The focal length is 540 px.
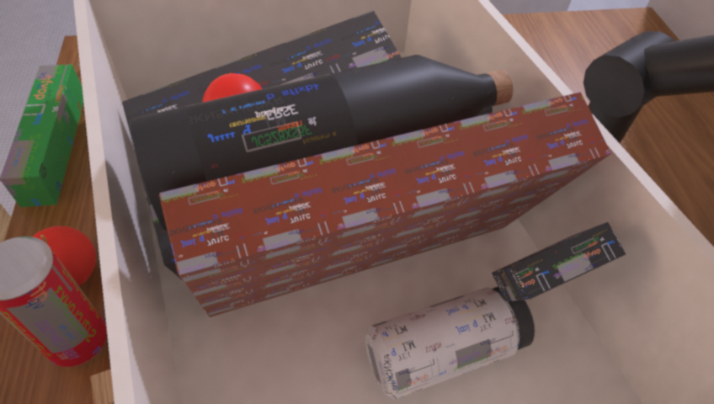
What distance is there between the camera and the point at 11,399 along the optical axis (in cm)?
45.6

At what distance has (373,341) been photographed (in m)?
0.442

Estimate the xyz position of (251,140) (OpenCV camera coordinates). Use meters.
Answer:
(-0.076, -0.045, 0.386)

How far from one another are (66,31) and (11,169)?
4.834ft

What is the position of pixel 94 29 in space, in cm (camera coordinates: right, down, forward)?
(-26.4, -17.4, 54.1)

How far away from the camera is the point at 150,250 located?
515 millimetres

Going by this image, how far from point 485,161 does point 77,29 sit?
392 mm

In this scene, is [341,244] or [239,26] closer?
[341,244]

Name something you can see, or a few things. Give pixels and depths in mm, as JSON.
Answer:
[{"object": "jar", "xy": [447, 340], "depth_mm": 439}, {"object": "can", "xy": [48, 303], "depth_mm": 398}, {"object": "box", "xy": [558, 263], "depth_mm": 400}]

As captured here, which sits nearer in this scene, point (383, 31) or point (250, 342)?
point (250, 342)

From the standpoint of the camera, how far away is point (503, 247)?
57.1 centimetres

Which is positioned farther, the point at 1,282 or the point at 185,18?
the point at 185,18

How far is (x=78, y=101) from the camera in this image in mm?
666

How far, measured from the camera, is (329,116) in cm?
40.0

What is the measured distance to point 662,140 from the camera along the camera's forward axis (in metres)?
0.688

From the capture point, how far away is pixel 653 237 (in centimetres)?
41.5

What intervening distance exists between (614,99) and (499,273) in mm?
200

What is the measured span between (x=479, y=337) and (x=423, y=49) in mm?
412
